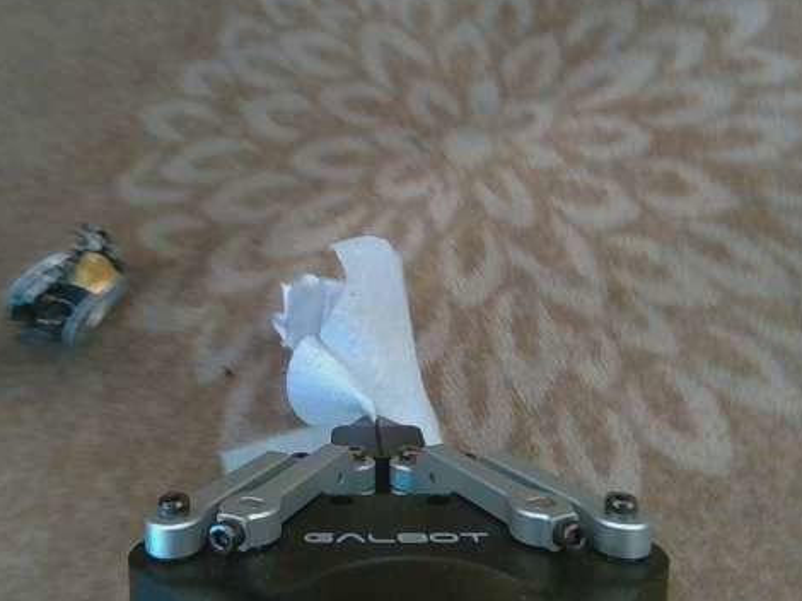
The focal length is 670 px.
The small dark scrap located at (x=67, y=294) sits 35 centimetres from the camera.
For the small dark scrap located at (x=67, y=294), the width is 7 centimetres.
